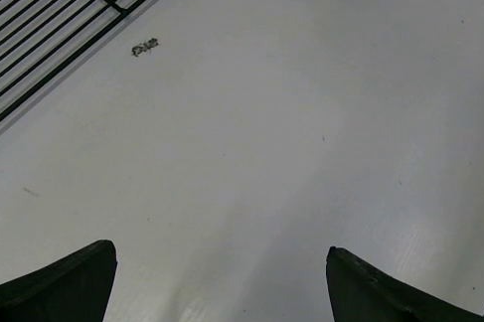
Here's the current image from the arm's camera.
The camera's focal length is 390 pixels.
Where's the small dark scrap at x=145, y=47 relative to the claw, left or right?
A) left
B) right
A)
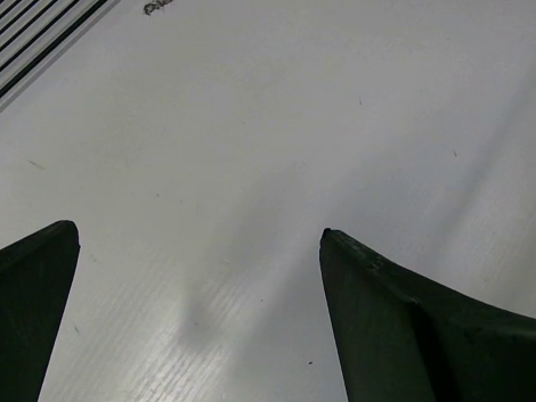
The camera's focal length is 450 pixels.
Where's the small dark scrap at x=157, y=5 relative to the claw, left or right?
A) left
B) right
A)
